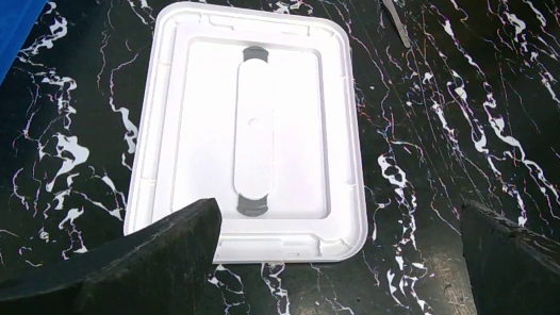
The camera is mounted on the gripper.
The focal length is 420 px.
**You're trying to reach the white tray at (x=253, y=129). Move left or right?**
Left

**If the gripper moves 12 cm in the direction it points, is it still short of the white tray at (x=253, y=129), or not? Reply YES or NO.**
YES

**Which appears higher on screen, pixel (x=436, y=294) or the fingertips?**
The fingertips

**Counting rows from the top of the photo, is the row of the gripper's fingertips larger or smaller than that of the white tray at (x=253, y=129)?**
Larger

